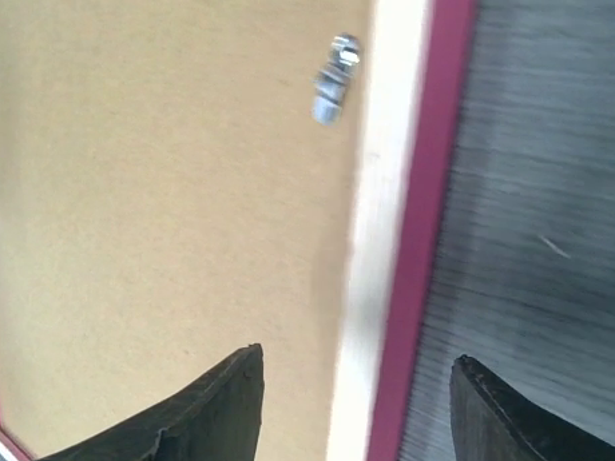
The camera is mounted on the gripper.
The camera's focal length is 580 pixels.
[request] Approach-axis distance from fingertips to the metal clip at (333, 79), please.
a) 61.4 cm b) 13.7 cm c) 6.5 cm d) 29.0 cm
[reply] c) 6.5 cm
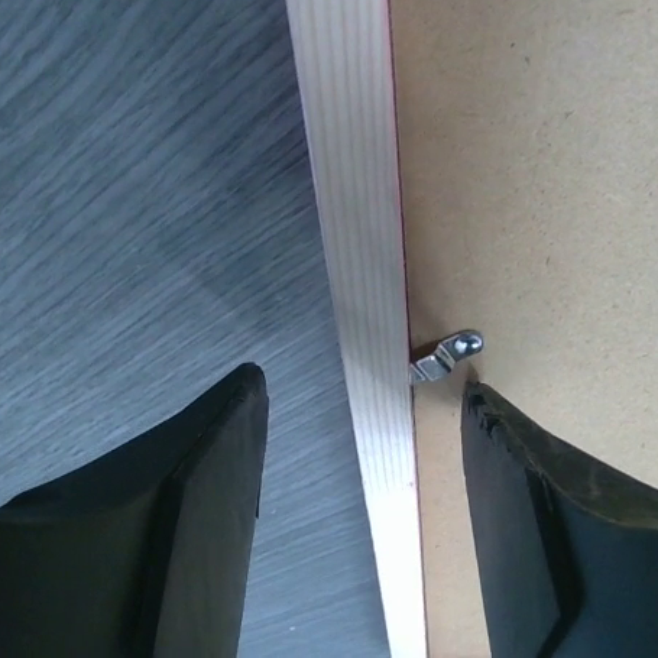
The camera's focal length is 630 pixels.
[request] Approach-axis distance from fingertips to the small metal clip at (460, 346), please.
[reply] 0.9 cm.
